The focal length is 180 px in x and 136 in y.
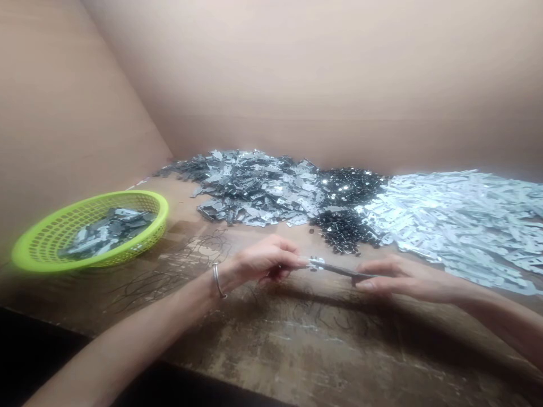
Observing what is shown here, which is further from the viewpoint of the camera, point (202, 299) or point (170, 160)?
point (170, 160)

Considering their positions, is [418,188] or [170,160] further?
[170,160]

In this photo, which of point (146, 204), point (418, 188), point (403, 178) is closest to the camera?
point (146, 204)

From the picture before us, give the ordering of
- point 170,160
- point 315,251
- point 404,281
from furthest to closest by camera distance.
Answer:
point 170,160
point 315,251
point 404,281

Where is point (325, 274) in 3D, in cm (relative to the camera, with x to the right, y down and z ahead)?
(9.2, 16.1, 30.3)

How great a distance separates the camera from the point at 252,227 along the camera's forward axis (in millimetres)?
398

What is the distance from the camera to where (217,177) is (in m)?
0.506

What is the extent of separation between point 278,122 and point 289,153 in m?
0.116

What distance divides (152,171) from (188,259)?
18.43 inches

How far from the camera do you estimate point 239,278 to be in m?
0.220

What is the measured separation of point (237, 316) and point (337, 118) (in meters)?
0.564

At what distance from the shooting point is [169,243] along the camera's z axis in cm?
37.3

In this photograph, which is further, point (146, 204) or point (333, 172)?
point (333, 172)

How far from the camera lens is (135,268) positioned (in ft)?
1.085

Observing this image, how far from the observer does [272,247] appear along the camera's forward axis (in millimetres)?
226

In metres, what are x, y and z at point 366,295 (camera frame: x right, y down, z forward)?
(0.147, 0.188, 0.274)

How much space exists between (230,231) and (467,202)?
55.3 centimetres

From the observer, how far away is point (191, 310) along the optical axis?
0.663 ft

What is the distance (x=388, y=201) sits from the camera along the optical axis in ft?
1.398

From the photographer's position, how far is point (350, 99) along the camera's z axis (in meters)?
0.393

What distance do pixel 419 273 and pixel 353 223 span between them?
0.603 ft

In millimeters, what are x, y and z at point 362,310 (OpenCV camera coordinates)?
(132, 206, 258)

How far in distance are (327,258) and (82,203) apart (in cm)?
52.1
